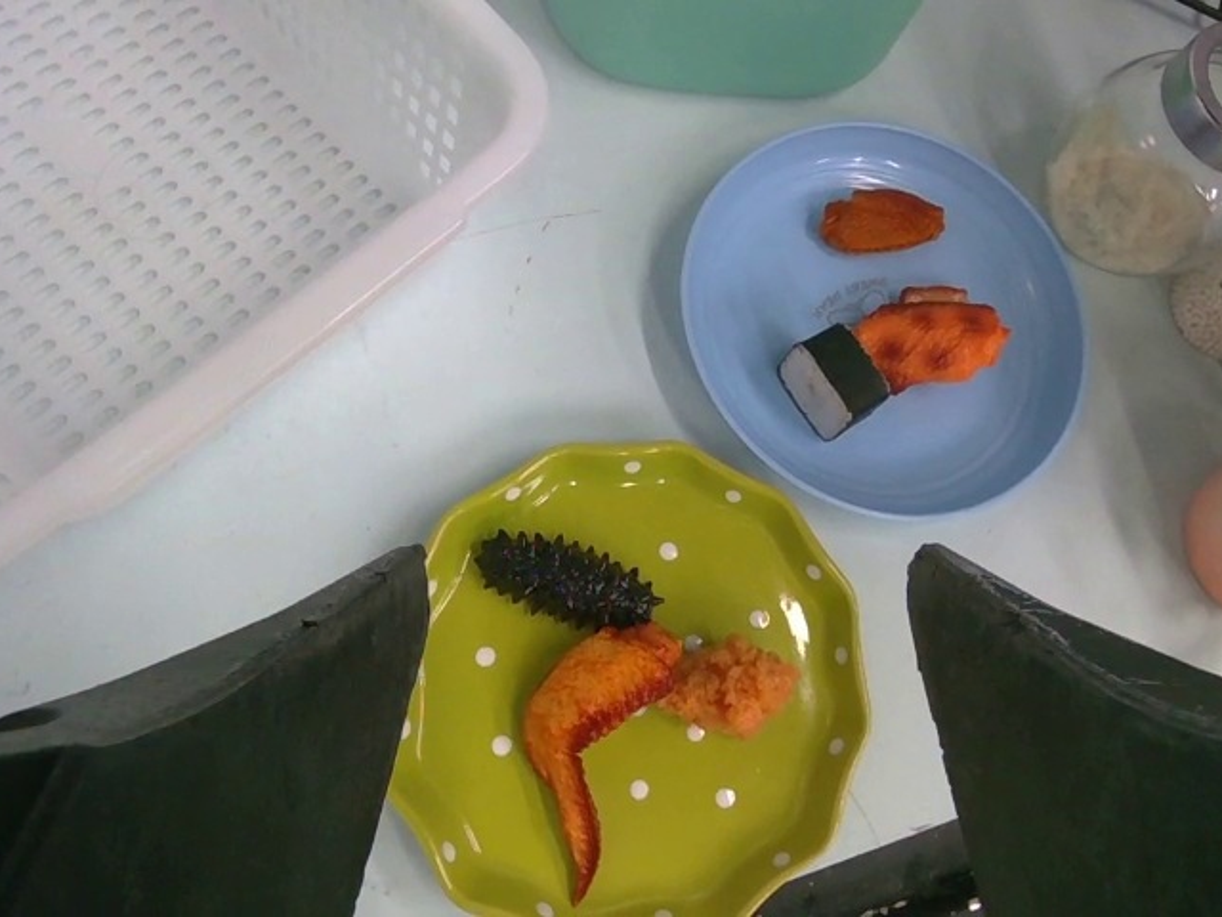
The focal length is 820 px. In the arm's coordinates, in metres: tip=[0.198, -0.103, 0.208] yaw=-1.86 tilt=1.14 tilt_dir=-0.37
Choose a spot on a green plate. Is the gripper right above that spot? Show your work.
Green plate: at (718, 807)
Going straight down, the gripper lands at: (597, 625)
Offset right in the image ≈ 0.050 m
Offset up in the image ≈ -0.070 m
Image right, in the arm's axes = (cos(yaw), sin(yaw)) = (cos(-1.86), sin(-1.86)) = (-0.285, -0.958)
Image up, in the arm's axes = (-sin(yaw), cos(yaw)) = (0.958, -0.285)
Move = offset right × image right + offset up × image up = 0.050 × (-0.285, -0.958) + (-0.070) × (0.958, -0.285) = (-0.081, -0.028) m
New position = tip + move = (0.198, -0.103) + (-0.081, -0.028) = (0.117, -0.131) m
Length of the move = √((-0.081)² + (-0.028)²) = 0.086 m
Lined up (within 0.02 m)? 0.086 ≥ 0.02, so no
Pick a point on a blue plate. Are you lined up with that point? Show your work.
Blue plate: at (953, 440)
Going straight down, the gripper lands at: (597, 625)
Offset right in the image ≈ 0.169 m
Offset up in the image ≈ 0.089 m
Image right, in the arm's axes = (cos(yaw), sin(yaw)) = (cos(-1.86), sin(-1.86)) = (-0.285, -0.958)
Image up, in the arm's axes = (-sin(yaw), cos(yaw)) = (0.958, -0.285)
Move = offset right × image right + offset up × image up = 0.169 × (-0.285, -0.958) + 0.089 × (0.958, -0.285) = (0.037, -0.187) m
New position = tip + move = (0.198, -0.103) + (0.037, -0.187) = (0.235, -0.290) m
Length of the move = √(0.037² + (-0.187)²) = 0.191 m
Lined up (within 0.02 m)? 0.191 ≥ 0.02, so no
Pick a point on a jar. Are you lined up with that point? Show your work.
Jar: at (1196, 123)
Going straight down, the gripper lands at: (597, 625)
Offset right in the image ≈ 0.247 m
Offset up in the image ≈ 0.208 m
Image right, in the arm's axes = (cos(yaw), sin(yaw)) = (cos(-1.86), sin(-1.86)) = (-0.285, -0.958)
Image up, in the arm's axes = (-sin(yaw), cos(yaw)) = (0.958, -0.285)
Move = offset right × image right + offset up × image up = 0.247 × (-0.285, -0.958) + 0.208 × (0.958, -0.285) = (0.129, -0.296) m
New position = tip + move = (0.198, -0.103) + (0.129, -0.296) = (0.327, -0.399) m
Length of the move = √(0.129² + (-0.296)²) = 0.323 m
Lined up (within 0.02 m)? 0.323 ≥ 0.02, so no
